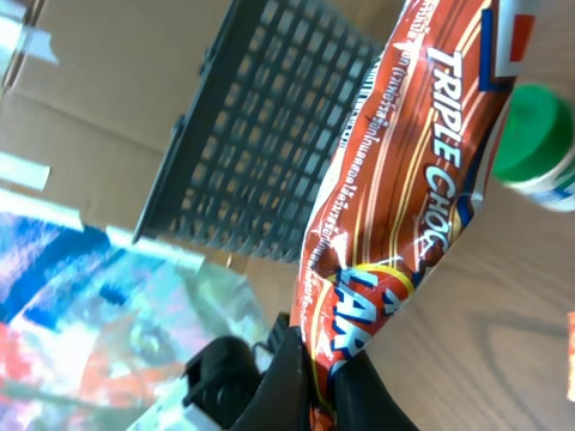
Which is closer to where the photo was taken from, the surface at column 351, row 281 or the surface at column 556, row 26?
the surface at column 351, row 281

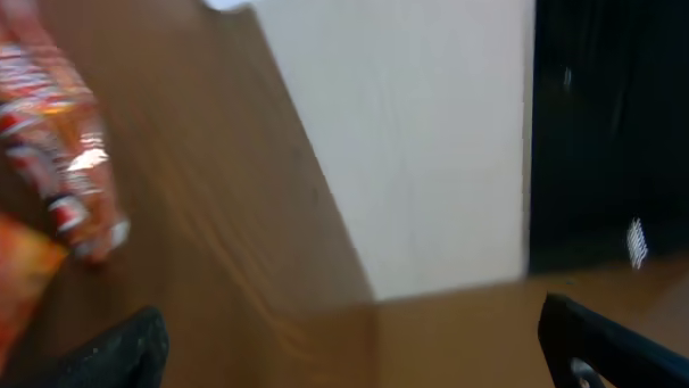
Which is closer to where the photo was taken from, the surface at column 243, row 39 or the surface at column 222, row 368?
the surface at column 222, row 368

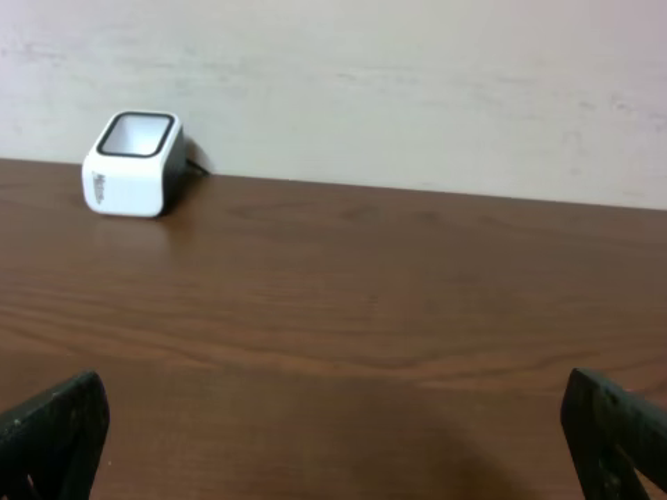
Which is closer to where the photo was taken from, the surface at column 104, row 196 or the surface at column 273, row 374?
the surface at column 273, row 374

